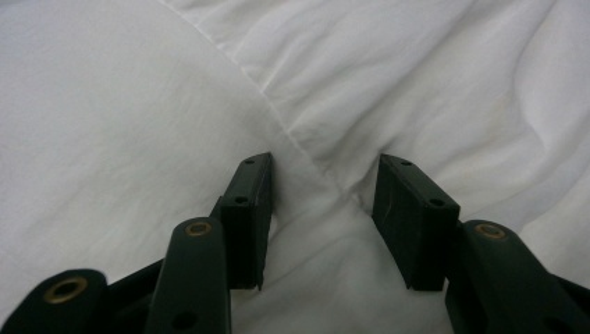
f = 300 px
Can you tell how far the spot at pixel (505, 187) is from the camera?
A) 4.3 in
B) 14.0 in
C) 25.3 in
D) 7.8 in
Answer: A
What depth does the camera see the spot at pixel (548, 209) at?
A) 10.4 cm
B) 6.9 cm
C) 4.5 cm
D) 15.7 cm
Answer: A
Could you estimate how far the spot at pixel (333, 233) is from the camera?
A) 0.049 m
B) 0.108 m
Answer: B
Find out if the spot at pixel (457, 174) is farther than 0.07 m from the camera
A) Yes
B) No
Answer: A
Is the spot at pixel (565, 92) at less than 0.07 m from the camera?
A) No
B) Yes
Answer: A
